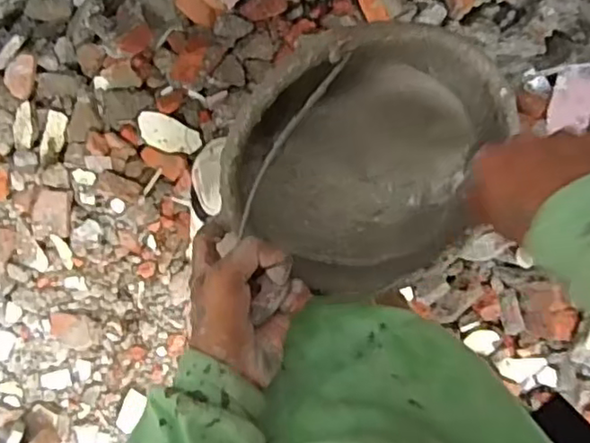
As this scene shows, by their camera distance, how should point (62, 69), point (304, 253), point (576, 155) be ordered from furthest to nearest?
point (62, 69)
point (304, 253)
point (576, 155)

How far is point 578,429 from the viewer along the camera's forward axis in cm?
50.8

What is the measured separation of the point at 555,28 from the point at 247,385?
1186 millimetres

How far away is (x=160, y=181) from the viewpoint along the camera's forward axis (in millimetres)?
1332

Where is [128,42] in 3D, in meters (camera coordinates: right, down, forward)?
(-0.350, -0.373, 1.263)

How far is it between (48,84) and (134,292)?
0.494 metres

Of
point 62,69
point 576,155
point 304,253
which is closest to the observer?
point 576,155

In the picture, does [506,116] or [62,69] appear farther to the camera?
[62,69]

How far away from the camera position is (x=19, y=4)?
4.108 ft

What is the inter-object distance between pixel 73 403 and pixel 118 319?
21.2 cm

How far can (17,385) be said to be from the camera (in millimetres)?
1327

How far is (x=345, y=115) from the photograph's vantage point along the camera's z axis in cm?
60.7

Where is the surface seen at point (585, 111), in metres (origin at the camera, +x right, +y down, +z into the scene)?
(0.549, -0.220, 1.385)

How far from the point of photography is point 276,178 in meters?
0.587

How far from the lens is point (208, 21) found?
1288 mm

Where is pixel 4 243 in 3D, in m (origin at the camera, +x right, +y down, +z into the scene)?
(-0.648, 0.053, 1.310)

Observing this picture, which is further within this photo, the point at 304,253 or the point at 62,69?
the point at 62,69

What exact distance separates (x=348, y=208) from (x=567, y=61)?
94.4 centimetres

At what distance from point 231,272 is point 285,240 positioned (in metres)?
0.147

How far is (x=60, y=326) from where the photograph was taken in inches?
52.42

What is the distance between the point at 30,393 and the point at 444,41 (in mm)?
1181

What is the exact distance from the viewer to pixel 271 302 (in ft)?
1.507
